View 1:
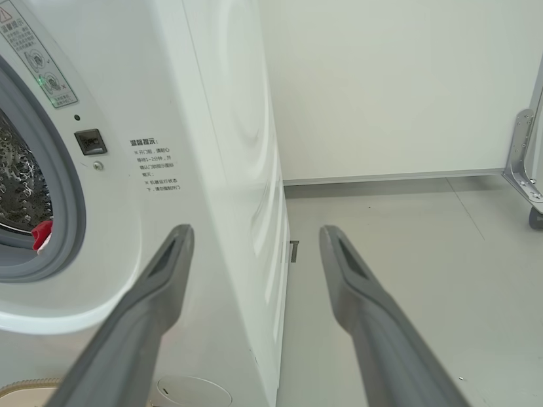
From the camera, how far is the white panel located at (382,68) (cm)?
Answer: about 79.0 centimeters
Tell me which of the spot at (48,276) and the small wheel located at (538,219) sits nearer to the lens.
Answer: the spot at (48,276)
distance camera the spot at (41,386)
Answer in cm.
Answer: about 41.5 centimeters
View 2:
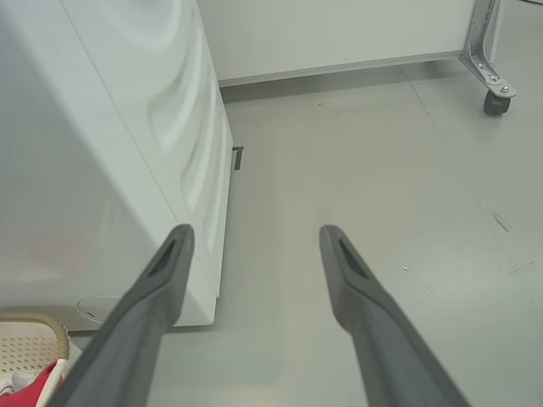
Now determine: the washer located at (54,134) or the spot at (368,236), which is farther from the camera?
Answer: the spot at (368,236)
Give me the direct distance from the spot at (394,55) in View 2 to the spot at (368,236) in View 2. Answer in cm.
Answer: about 49.8 centimeters
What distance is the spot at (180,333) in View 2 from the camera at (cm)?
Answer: about 47.2 centimeters
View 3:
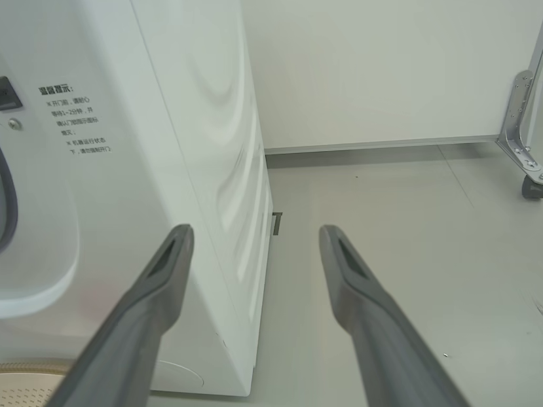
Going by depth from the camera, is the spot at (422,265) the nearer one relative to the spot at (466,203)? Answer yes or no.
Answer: yes
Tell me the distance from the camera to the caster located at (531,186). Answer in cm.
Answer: about 74.1 centimeters
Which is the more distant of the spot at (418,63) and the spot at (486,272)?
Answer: the spot at (418,63)
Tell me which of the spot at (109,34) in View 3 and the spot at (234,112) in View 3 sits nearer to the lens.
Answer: the spot at (109,34) in View 3
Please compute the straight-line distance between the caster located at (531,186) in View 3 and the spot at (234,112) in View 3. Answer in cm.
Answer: about 68.4 centimeters
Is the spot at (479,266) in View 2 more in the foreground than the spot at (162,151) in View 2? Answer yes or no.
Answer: no
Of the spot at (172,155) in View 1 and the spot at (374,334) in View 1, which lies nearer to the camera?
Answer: the spot at (374,334) in View 1
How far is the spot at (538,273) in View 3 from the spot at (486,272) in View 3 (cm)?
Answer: about 8.8 centimeters
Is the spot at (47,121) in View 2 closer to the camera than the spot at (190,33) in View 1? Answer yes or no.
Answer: yes
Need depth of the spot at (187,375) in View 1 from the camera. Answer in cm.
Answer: about 41.7 centimeters
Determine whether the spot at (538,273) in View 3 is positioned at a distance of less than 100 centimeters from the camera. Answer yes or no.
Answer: yes
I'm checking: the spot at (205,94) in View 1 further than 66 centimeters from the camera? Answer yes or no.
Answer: no
